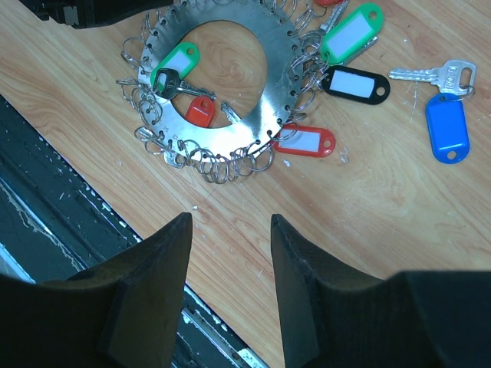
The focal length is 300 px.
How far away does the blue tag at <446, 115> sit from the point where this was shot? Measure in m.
Approx. 0.200m
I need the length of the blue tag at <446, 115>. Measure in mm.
Approx. 48mm
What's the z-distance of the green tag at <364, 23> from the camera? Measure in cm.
Approx. 20.9cm
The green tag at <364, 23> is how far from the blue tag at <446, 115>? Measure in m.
Approx. 0.085m
